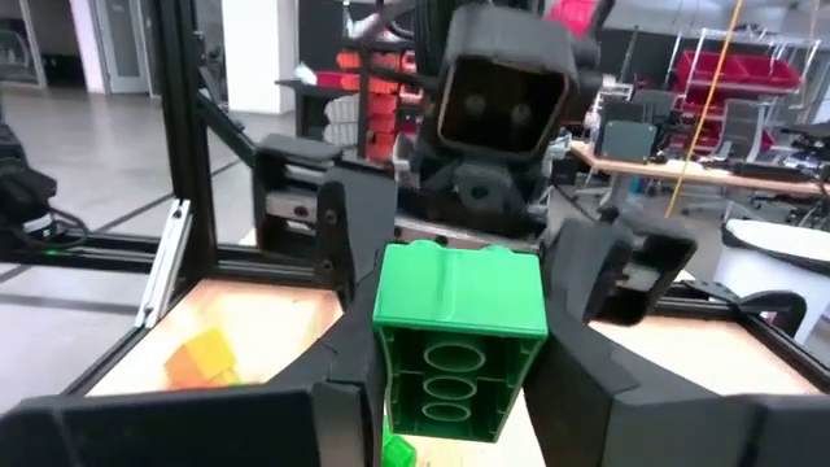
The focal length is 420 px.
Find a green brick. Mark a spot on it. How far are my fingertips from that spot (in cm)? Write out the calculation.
Where the fingertips would meet: pixel (457, 307), depth ≈ 10.9 cm
Green brick: pixel (457, 341), depth ≈ 7.8 cm
Forward = object depth - fingertip depth = 7.8 - 10.9 = -3.1 cm
Right of the fingertips ≈ -0.3 cm
Down from the fingertips ≈ 0.1 cm
Straight-line distance = sqrt(forward^2 + right^2 + down^2) = sqrt((-3.1)^2 + (-0.3)^2 + 0.1^2) = 3.1 cm
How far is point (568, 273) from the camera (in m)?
0.148
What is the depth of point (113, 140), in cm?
388.8
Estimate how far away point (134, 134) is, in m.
4.183
